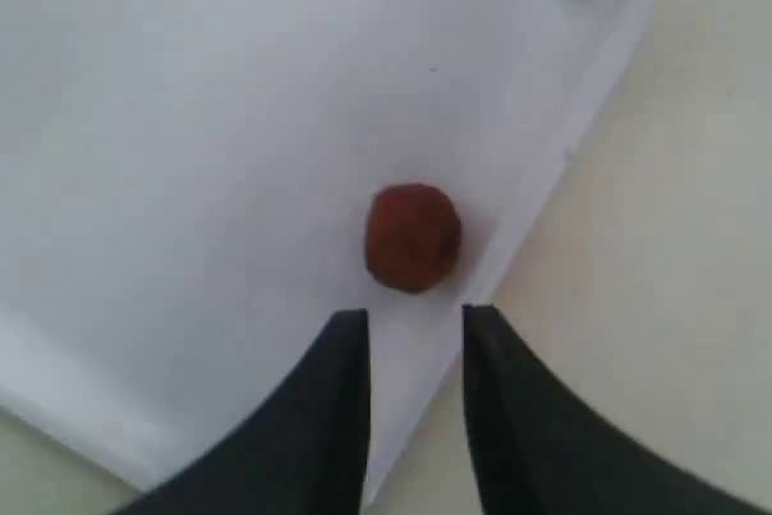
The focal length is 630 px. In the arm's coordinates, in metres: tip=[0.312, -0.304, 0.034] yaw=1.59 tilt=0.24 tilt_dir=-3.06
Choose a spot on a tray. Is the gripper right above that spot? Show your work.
Tray: at (152, 74)
Spot straight below the gripper: (415, 297)
Offset right in the picture ~ -0.069 m
Offset up in the picture ~ 0.055 m
Picture right, in the arm's axes = (cos(yaw), sin(yaw)) = (cos(1.59), sin(1.59)) = (-0.019, 1.000)
Picture up, in the arm's axes = (-sin(yaw), cos(yaw)) = (-1.000, -0.019)
Move = offset right * picture right + offset up * picture up = -0.069 * (-0.019, 1.000) + 0.055 * (-1.000, -0.019) = (-0.054, -0.070) m
Target = tip + move = (0.312, -0.304) + (-0.054, -0.070) = (0.258, -0.374) m
Distance to move = sqrt((-0.054)**2 + (-0.070)**2) = 0.088 m
Lined up (within 0.02 m)? 0.088 >= 0.02, so no
